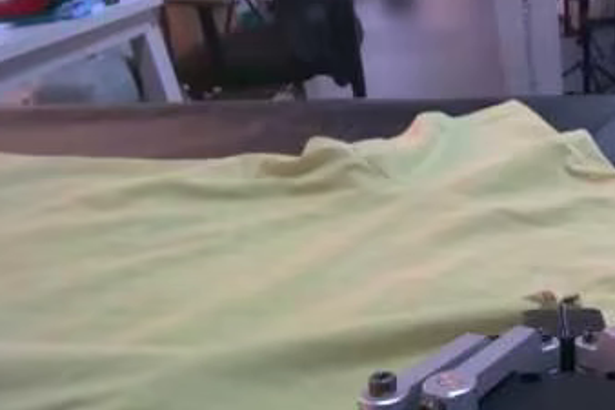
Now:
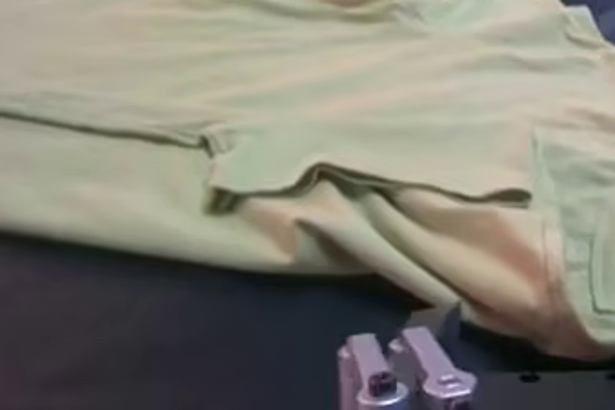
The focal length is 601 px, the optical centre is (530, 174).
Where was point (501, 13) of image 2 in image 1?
[481, 152]
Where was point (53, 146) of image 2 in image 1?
out of view
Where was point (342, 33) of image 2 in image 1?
[289, 212]
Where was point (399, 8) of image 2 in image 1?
[357, 167]
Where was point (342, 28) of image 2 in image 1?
[289, 204]
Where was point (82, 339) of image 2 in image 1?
out of view
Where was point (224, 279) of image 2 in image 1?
out of view
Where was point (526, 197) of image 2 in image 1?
out of view
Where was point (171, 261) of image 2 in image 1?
out of view
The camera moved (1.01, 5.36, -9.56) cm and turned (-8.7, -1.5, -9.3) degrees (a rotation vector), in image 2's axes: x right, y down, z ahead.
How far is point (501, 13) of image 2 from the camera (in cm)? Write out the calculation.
Match in image 1: (481, 152)
Lens distortion: small
Corrected for the turn = (481, 152) rotated by (8.7, 1.5, 9.3) degrees = (508, 53)
Parallax in y = 53 - 13 = 40 px
Pixels from centre = 53 - 174 = -121 px
Depth = (focal length * move down - pixels from centre * move ahead) / parallax = (601 * 5.36 - (-121) * (-9.56)) / 40 = (3221.36 - 1156.76) / 40 = 2064.6 / 40 = 51.6 cm
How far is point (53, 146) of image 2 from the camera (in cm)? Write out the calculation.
Match in image 1: out of view, so can't triangulate
Estimated depth ≈ 33.6 cm
